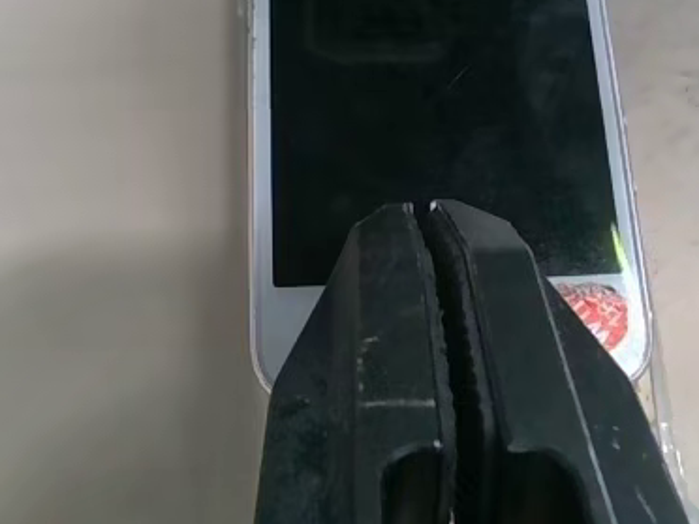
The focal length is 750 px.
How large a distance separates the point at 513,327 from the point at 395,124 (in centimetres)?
4.9

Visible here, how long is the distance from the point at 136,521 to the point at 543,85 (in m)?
0.083

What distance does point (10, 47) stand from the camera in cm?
12.3

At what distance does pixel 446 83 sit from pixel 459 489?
0.064m

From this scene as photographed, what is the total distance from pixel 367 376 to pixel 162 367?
52mm

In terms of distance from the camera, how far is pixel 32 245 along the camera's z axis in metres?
0.113

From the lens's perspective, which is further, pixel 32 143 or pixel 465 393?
pixel 32 143

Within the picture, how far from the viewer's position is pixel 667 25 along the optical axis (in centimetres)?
12.5

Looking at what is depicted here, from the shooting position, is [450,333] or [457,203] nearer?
[450,333]

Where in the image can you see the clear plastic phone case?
(656, 397)

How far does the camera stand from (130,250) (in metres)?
0.113

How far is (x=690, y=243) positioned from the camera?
11.3cm

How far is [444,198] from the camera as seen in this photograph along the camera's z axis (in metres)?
0.104

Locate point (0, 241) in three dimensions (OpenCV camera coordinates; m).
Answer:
(-0.053, -0.003, 0.113)

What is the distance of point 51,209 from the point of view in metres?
0.115

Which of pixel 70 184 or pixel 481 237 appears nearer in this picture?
pixel 481 237

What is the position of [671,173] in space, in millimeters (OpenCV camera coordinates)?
(52, -14, 117)

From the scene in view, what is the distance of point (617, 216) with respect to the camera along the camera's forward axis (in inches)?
4.11
